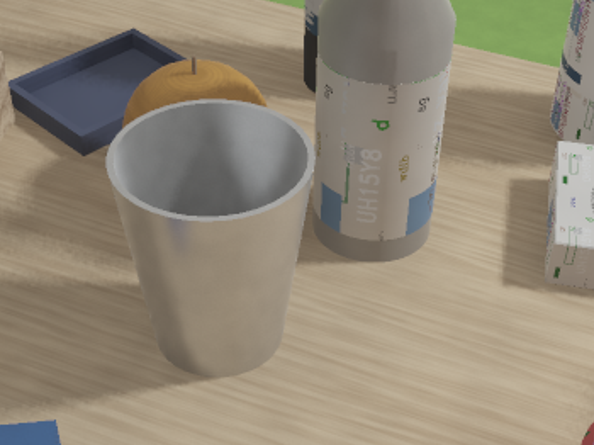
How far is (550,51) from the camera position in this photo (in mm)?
1962

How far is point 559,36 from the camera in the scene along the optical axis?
200.6cm

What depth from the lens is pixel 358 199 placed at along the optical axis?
21.12 inches

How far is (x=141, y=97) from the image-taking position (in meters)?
0.56

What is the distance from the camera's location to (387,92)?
1.627ft

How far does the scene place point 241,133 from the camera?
0.49m

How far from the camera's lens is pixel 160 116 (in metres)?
0.48
